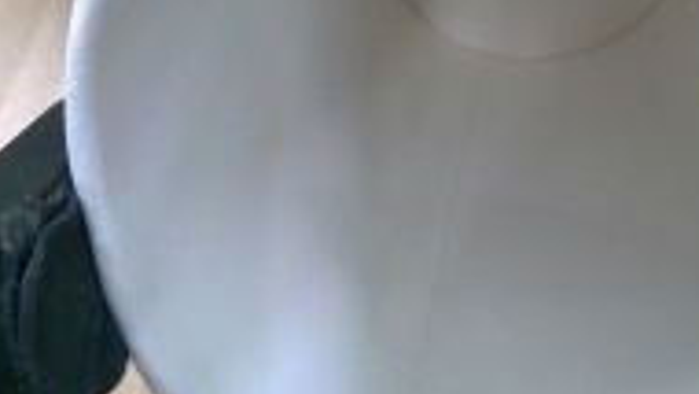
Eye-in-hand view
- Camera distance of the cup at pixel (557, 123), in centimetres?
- 13.2 cm
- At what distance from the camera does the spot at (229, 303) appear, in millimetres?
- 89 mm
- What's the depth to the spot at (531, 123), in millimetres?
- 133 mm
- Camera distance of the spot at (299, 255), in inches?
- 3.9 in
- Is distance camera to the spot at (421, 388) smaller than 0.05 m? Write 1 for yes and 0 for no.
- 0
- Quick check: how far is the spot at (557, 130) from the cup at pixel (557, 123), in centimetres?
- 0.2 cm
